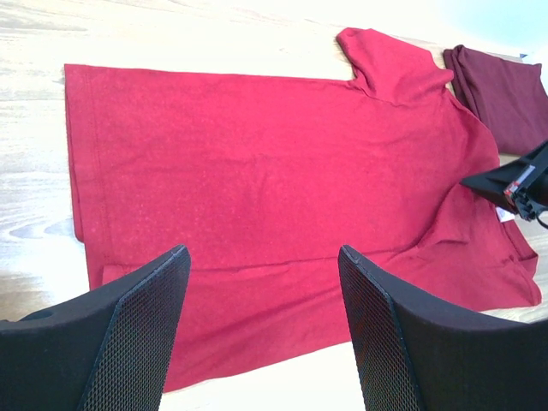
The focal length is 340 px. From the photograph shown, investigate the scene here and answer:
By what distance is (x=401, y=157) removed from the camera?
52.0cm

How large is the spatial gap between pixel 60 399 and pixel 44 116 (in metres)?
0.381

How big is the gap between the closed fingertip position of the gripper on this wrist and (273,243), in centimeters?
26.2

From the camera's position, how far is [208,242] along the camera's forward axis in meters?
0.383

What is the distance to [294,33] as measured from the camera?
50.7 centimetres

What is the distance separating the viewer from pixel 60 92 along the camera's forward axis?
367 mm

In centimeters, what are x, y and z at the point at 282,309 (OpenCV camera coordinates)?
(0.7, 11.5, 38.7)

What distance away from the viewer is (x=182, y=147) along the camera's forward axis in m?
0.401

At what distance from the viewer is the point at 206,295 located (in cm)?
36.4

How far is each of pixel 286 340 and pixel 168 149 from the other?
0.260 metres

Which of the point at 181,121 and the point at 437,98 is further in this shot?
the point at 437,98

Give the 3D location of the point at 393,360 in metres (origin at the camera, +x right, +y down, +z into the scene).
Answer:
(0.029, 0.037, 0.081)

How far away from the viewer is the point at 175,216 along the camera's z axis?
1.237 feet

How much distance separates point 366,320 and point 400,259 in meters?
0.392

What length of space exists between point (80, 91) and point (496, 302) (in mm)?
639

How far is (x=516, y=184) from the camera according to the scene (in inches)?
16.75

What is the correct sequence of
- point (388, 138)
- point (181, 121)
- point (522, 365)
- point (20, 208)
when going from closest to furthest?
point (522, 365)
point (20, 208)
point (181, 121)
point (388, 138)

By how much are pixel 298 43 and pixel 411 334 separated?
0.517 metres

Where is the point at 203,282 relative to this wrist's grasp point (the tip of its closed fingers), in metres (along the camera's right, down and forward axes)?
(-0.074, 0.061, 0.219)

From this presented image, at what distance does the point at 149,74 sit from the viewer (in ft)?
1.340

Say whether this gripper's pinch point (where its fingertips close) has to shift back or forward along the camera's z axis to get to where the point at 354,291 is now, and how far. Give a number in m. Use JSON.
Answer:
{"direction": "back", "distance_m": 0.028}

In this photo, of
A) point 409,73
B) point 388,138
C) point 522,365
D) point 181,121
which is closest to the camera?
point 522,365

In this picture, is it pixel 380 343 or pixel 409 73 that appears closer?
pixel 380 343

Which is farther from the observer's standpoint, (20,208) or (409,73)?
(409,73)

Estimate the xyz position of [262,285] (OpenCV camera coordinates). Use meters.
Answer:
(-0.016, 0.088, 0.387)

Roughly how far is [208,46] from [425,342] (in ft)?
1.548

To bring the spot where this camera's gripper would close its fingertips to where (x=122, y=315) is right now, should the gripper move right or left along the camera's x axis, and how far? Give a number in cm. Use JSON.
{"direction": "left", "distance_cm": 3.3}
